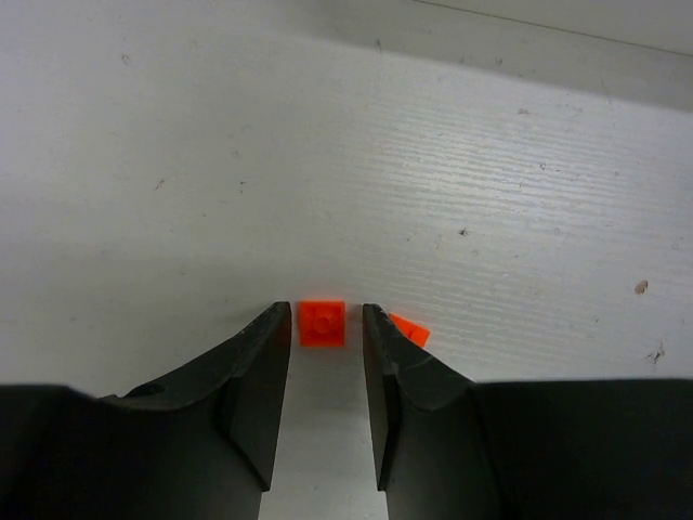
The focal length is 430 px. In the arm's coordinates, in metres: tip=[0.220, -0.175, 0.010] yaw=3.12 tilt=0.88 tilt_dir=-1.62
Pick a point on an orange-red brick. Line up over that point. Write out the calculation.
Orange-red brick: at (324, 322)
Where the gripper would land: (332, 311)
Gap right in the image ≈ -0.003 m
Gap up in the image ≈ -0.004 m
Image right, in the arm's axes = (cos(yaw), sin(yaw)) = (cos(3.12), sin(3.12)) = (-1.000, 0.022)
Image up, in the arm's axes = (-sin(yaw), cos(yaw)) = (-0.022, -1.000)
Move = gap right × image right + gap up × image up = -0.003 × (-1.000, 0.022) + (-0.004) × (-0.022, -1.000) = (0.003, 0.004) m
Target = tip + move = (0.220, -0.175) + (0.003, 0.004) = (0.223, -0.171) m
Distance to move = √(0.003² + 0.004²) = 0.005 m
Already lined up (within 0.02 m)? 0.005 < 0.02, so yes
